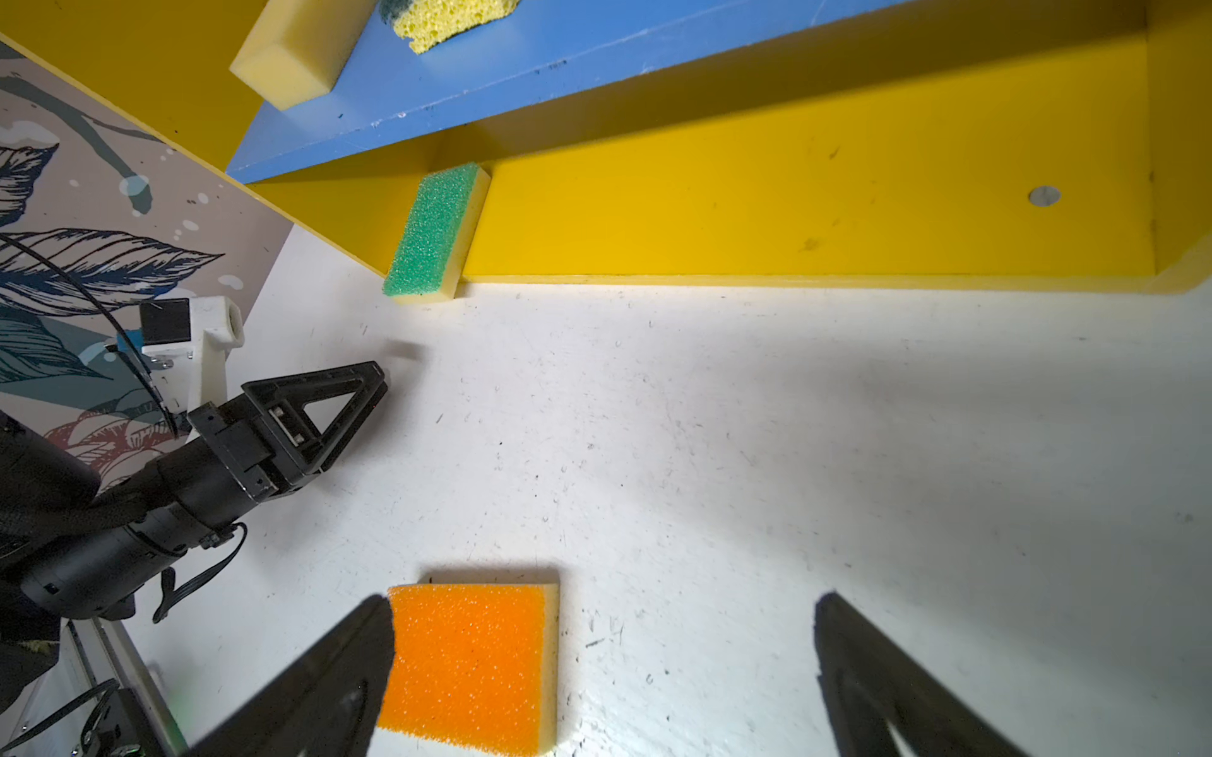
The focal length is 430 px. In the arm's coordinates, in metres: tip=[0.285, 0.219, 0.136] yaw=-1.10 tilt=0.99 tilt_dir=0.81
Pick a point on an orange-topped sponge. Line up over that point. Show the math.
Orange-topped sponge: at (473, 671)
Going straight down, the gripper lands at: (725, 599)
Error right in the picture ≈ -0.132 m
Error up in the picture ≈ -0.032 m
Picture right, in the arm's axes = (cos(yaw), sin(yaw)) = (cos(-1.10), sin(-1.10)) = (0.454, -0.891)
Picture up, in the arm's axes = (-sin(yaw), cos(yaw)) = (0.891, 0.454)
Move = error right * picture right + error up * picture up = -0.132 * (0.454, -0.891) + (-0.032) * (0.891, 0.454) = (-0.088, 0.103) m
Goal = tip + move = (0.285, 0.219) + (-0.088, 0.103) = (0.197, 0.322) m
Length of the move = sqrt((-0.088)^2 + 0.103^2) = 0.135 m
Already lined up (within 0.02 m)? 0.135 >= 0.02, so no
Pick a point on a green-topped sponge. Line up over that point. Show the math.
Green-topped sponge: at (431, 253)
Going straight down, the gripper lands at: (725, 599)
Error right in the picture ≈ -0.200 m
Error up in the picture ≈ 0.238 m
Picture right, in the arm's axes = (cos(yaw), sin(yaw)) = (cos(-1.10), sin(-1.10)) = (0.454, -0.891)
Picture up, in the arm's axes = (-sin(yaw), cos(yaw)) = (0.891, 0.454)
Move = error right * picture right + error up * picture up = -0.200 * (0.454, -0.891) + 0.238 * (0.891, 0.454) = (0.121, 0.286) m
Goal = tip + move = (0.285, 0.219) + (0.121, 0.286) = (0.406, 0.505) m
Length of the move = sqrt(0.121^2 + 0.286^2) = 0.311 m
Already lined up (within 0.02 m)? 0.311 >= 0.02, so no
